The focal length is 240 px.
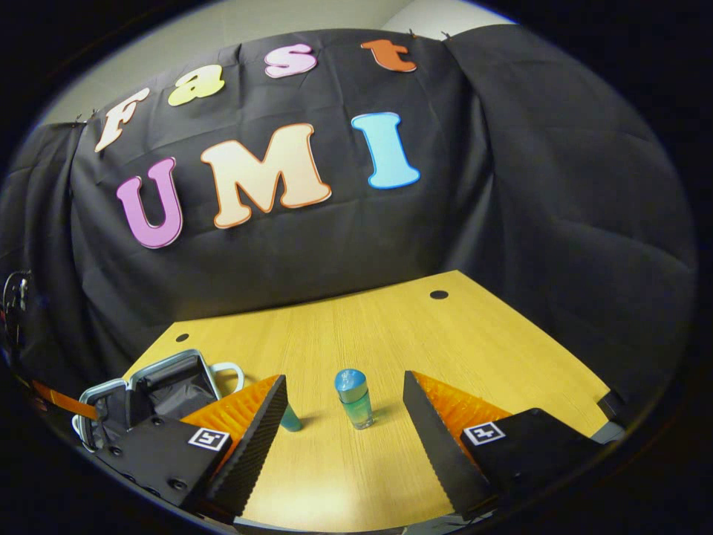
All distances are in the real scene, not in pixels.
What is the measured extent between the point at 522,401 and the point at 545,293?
69.2 centimetres

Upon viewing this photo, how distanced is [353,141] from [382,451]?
88.4 centimetres

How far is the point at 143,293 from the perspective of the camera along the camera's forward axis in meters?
0.66

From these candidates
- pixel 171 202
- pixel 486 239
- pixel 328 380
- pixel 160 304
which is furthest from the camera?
pixel 486 239

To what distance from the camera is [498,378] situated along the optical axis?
339mm

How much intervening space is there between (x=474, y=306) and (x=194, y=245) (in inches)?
34.67

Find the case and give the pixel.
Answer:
(157, 390)

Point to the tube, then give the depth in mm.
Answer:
(291, 420), 288 mm

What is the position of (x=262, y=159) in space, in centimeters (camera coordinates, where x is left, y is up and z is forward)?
(28.8, 38.8, 63.4)

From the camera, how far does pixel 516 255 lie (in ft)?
2.80

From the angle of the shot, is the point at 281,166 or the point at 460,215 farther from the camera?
the point at 460,215

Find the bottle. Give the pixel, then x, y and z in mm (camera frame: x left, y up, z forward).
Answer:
[354,400], at (0, -188, 256)

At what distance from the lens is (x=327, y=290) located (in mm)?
773

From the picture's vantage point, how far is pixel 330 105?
2.074 feet

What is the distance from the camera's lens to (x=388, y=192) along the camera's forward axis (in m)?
0.73

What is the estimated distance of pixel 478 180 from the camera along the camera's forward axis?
2.652 feet

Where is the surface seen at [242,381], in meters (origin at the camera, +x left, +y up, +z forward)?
(0.217, -0.248, 0.370)

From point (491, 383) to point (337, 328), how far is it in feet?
1.34

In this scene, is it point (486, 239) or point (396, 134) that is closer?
point (396, 134)

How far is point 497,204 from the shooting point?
2.846 ft
